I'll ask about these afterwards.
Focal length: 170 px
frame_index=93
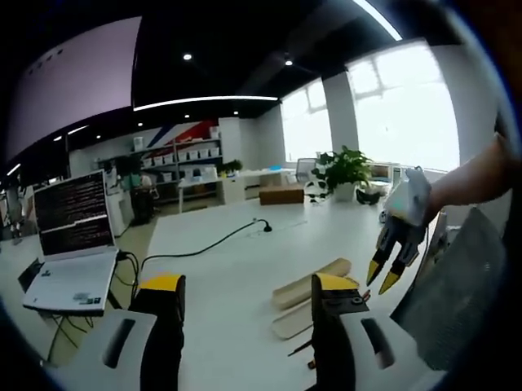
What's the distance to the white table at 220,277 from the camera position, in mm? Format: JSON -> {"value_mm": 463}
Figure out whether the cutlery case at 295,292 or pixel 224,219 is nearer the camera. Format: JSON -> {"value": "cutlery case at 295,292"}
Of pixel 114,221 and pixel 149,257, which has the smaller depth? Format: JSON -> {"value": "pixel 149,257"}
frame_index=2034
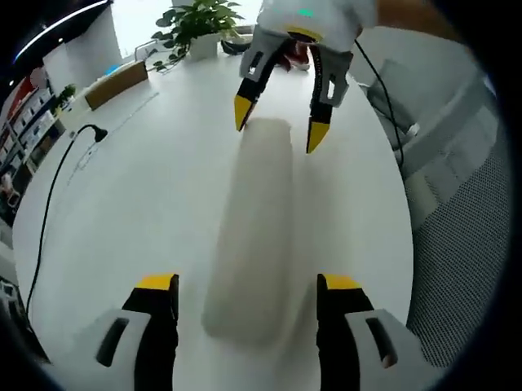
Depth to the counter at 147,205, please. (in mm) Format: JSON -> {"value_mm": 172}
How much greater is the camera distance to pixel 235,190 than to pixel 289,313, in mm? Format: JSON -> {"value_mm": 65}
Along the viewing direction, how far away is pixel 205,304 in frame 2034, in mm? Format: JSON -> {"value_mm": 119}
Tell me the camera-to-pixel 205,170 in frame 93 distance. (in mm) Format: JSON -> {"value_mm": 3868}
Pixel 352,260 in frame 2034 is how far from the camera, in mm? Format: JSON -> {"value_mm": 137}
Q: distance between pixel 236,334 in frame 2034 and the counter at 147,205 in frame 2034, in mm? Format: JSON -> {"value_mm": 163}
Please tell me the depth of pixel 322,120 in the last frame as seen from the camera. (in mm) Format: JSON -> {"value_mm": 160}
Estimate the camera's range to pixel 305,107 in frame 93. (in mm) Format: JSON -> {"value_mm": 3866}
